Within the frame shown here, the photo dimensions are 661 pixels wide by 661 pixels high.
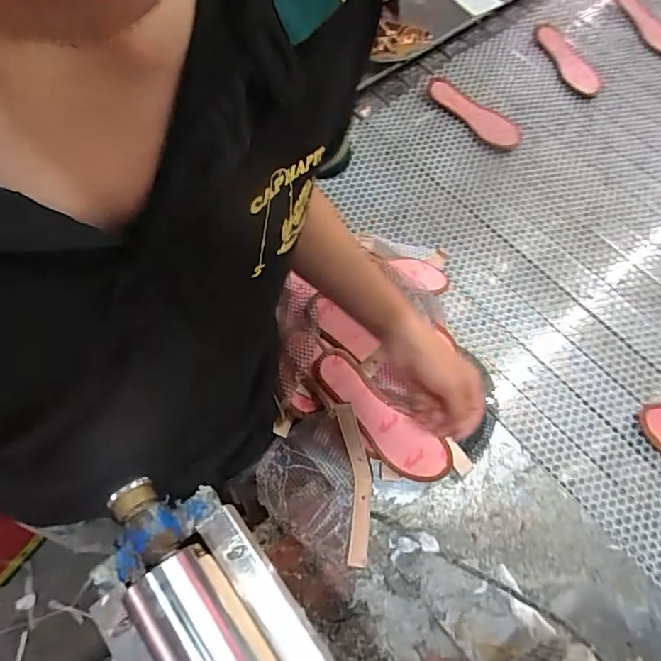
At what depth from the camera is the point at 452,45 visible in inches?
43.44

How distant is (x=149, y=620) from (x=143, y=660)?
7.6 centimetres

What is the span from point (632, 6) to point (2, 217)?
1484 mm

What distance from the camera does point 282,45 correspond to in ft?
0.702

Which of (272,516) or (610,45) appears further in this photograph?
(610,45)

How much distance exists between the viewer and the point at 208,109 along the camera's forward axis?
0.202m

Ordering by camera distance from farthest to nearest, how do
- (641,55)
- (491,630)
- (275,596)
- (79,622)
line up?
(79,622) > (641,55) > (491,630) > (275,596)

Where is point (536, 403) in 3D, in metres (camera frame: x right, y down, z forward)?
(0.330, 0.118, 0.787)

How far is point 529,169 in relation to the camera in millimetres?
969

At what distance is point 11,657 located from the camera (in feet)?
4.138

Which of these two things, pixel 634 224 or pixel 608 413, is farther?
pixel 634 224

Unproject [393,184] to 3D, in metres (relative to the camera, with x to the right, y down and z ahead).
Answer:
(0.124, -0.287, 0.962)

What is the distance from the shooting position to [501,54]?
1096 millimetres

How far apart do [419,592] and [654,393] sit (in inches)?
19.12

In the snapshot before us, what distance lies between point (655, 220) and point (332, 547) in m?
0.826

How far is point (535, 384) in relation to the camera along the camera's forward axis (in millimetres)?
804

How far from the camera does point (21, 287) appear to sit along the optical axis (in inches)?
8.12

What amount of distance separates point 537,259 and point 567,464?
361mm

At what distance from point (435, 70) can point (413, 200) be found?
35.1 cm

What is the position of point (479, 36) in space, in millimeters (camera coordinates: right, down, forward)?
(338, -665, 1110)

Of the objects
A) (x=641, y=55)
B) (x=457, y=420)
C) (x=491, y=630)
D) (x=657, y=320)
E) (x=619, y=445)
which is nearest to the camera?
(x=457, y=420)

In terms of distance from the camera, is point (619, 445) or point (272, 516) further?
point (619, 445)

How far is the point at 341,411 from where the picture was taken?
63.5 centimetres
